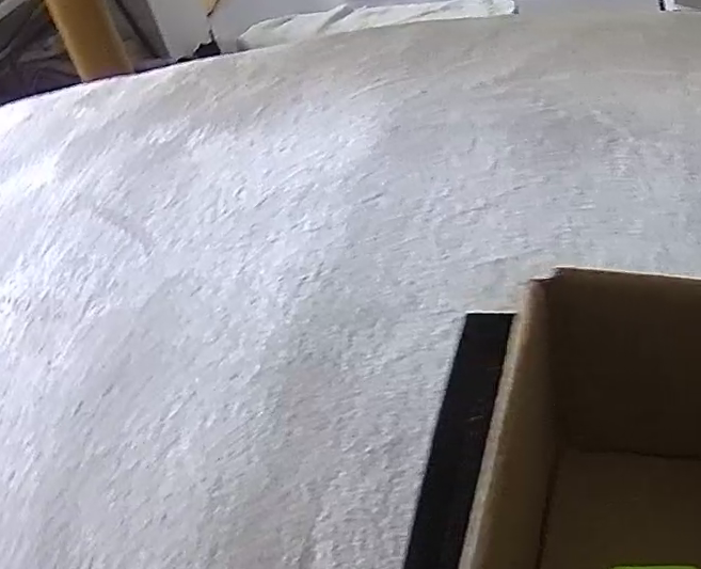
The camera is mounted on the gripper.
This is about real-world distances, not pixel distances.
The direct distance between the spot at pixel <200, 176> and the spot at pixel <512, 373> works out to 41 cm.
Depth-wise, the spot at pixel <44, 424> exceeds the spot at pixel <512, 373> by 20 cm.
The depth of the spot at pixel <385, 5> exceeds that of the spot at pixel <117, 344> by 145 cm.
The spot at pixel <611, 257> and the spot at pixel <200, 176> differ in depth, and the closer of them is the spot at pixel <611, 257>.
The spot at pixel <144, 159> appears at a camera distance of 64 cm.
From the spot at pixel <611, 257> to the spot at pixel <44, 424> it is 33 cm.
